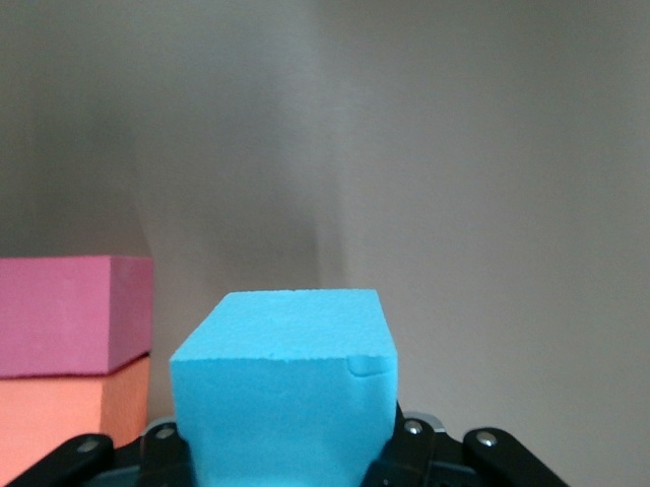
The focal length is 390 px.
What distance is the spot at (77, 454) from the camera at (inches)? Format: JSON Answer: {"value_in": 4.0}
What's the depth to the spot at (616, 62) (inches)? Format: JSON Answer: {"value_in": 11.3}
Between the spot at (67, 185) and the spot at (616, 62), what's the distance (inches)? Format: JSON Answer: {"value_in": 15.7}
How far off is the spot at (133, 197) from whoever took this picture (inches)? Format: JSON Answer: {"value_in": 10.4}
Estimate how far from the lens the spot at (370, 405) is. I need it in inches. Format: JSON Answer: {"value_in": 4.1}
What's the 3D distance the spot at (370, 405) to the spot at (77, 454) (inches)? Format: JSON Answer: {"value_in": 3.0}
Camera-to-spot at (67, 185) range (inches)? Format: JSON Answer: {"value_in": 10.3}
